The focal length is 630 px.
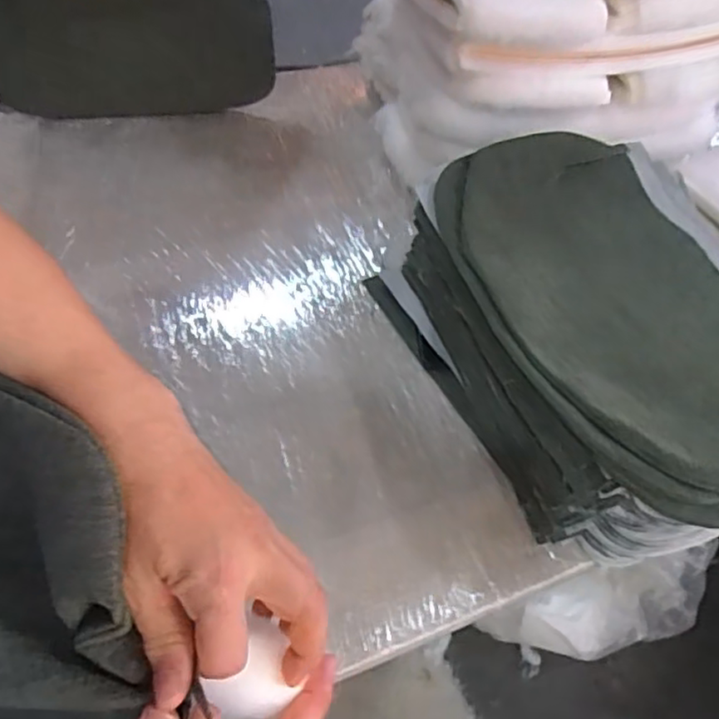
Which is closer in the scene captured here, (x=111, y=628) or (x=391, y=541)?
(x=111, y=628)

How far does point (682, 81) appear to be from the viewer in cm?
81.4

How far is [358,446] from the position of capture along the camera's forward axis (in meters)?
0.68

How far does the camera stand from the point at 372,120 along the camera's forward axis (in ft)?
3.42

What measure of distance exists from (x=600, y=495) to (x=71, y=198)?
31.62 inches

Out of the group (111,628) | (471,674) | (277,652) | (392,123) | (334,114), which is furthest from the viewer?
(471,674)

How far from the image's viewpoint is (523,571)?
61.8 centimetres

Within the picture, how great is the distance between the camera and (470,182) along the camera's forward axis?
2.281 feet

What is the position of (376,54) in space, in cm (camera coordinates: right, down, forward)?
(2.8, -51.2, 102.3)

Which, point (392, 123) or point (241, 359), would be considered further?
point (392, 123)

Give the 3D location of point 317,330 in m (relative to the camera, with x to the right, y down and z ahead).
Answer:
(-0.053, -0.038, 0.793)

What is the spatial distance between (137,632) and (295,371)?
1.403ft

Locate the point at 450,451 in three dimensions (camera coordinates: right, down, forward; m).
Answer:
(0.097, 0.097, 0.681)

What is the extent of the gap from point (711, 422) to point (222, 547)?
40.3 centimetres

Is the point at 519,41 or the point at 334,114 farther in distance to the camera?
the point at 334,114

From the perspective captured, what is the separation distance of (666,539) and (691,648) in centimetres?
88.9

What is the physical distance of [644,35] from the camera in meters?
0.77

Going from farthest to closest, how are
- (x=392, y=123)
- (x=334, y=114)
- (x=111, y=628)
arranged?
1. (x=334, y=114)
2. (x=392, y=123)
3. (x=111, y=628)

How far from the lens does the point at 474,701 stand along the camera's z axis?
1.21 meters

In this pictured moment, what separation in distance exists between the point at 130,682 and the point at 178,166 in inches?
32.07

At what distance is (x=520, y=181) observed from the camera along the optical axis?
0.71m

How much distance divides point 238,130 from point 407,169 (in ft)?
1.08

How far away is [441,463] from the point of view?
67.2 centimetres
